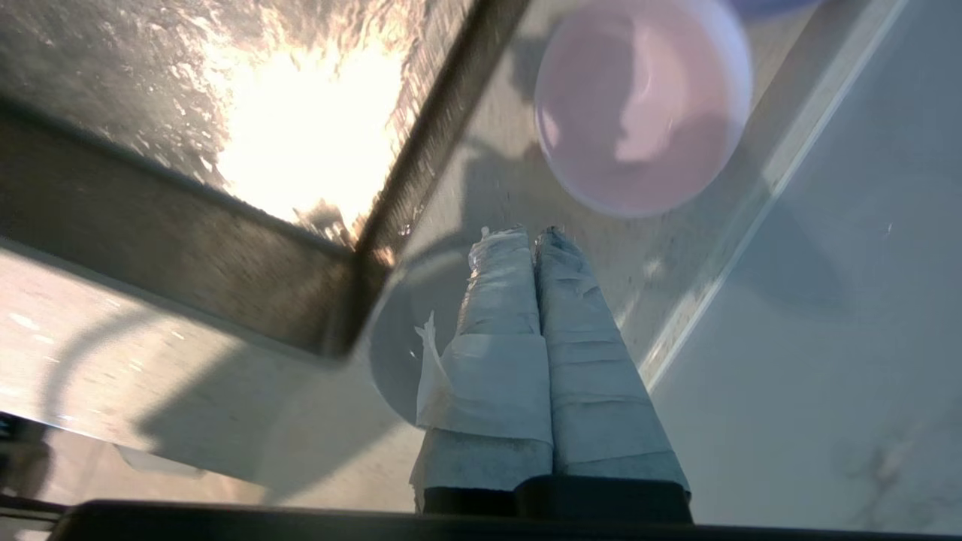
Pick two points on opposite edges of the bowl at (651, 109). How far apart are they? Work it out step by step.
Actual size ≈ 12.4 cm
Opposite edges: (535, 109), (750, 109)
Size in the image = 750 - 535 = 215 px
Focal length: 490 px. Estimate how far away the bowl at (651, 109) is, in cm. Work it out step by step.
Depth = focal length * actual size / size in the image = 490 * 12.4 / 215 = 28.3 cm
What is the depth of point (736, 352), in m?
0.29
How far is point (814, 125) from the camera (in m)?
0.29
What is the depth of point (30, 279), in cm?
27.1
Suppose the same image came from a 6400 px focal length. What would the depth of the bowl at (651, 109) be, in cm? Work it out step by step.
Depth = focal length * actual size / size in the image = 6400 * 12.4 / 215 = 369.1 cm
